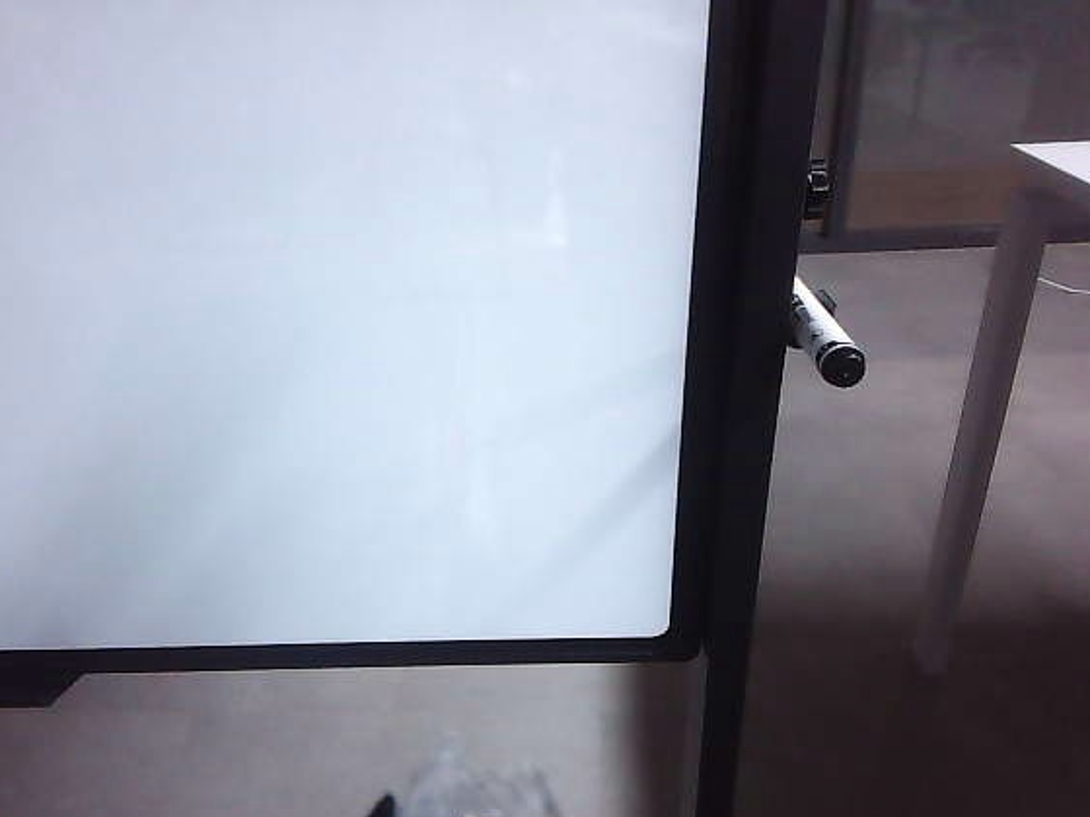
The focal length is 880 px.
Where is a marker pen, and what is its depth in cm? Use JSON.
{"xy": [828, 335], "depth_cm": 35.4}
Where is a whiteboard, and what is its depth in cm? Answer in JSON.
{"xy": [267, 312], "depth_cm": 37.3}
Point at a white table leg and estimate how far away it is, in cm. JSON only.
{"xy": [987, 390], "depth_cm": 115.6}
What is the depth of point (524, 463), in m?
0.406
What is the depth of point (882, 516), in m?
1.747
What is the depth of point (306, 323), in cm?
37.5
